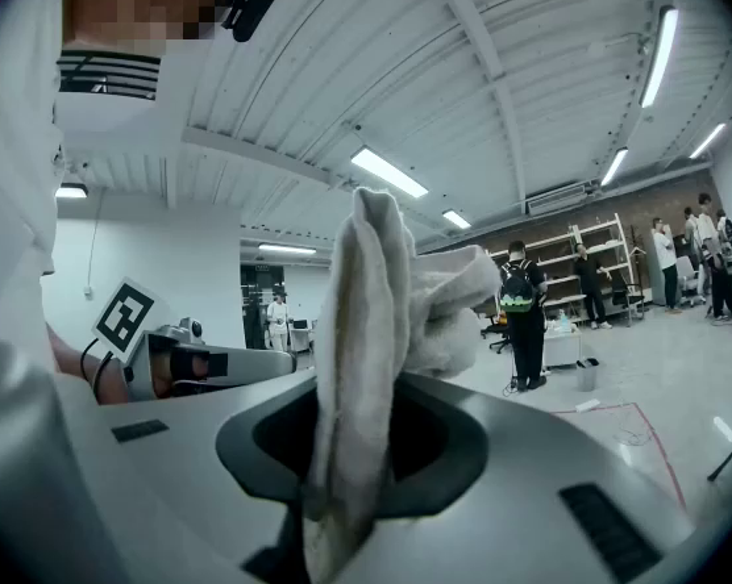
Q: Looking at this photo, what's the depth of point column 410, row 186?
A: Point column 410, row 186 sits about 6.8 feet away.
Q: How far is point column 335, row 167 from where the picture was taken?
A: It's 7.0 feet away.
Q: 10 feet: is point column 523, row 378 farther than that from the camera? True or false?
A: False
